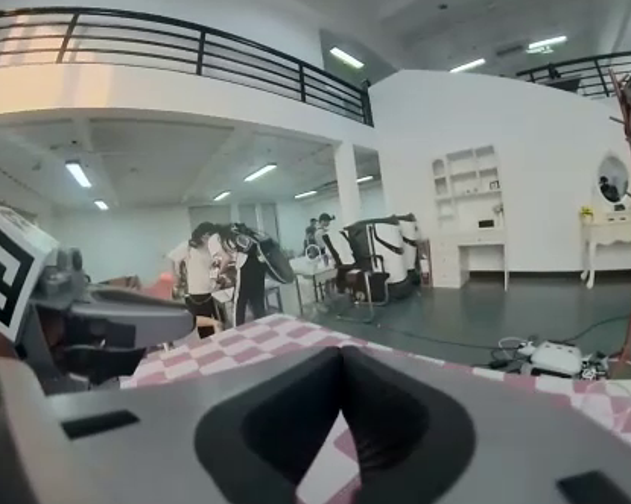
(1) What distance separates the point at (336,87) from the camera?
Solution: 3481 millimeters
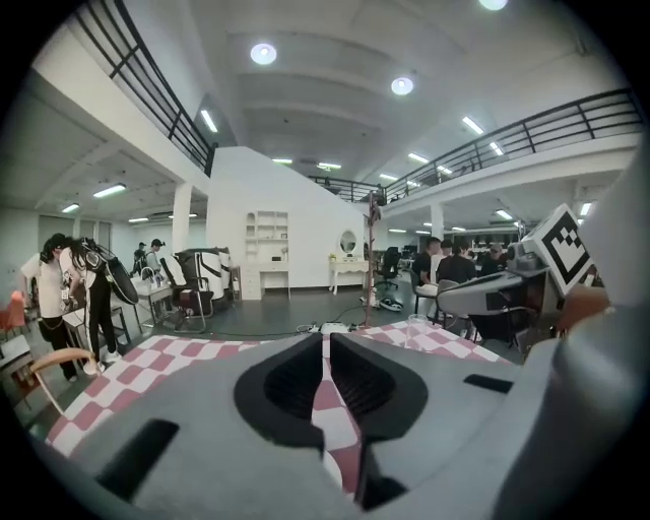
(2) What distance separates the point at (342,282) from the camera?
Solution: 4011 millimeters
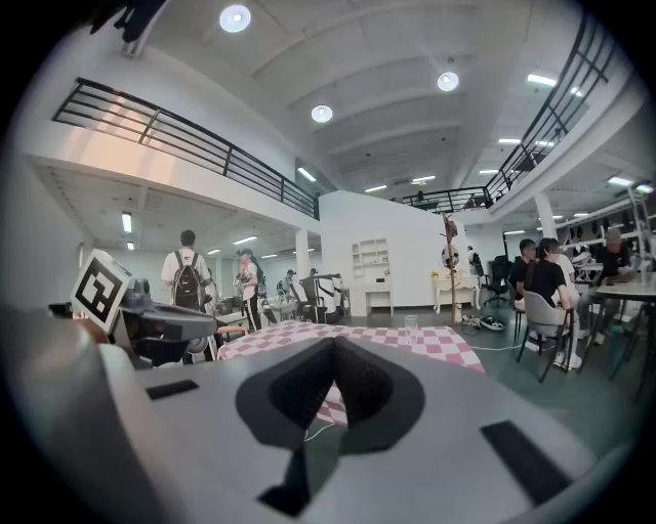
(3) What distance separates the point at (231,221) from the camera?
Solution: 3150 millimeters
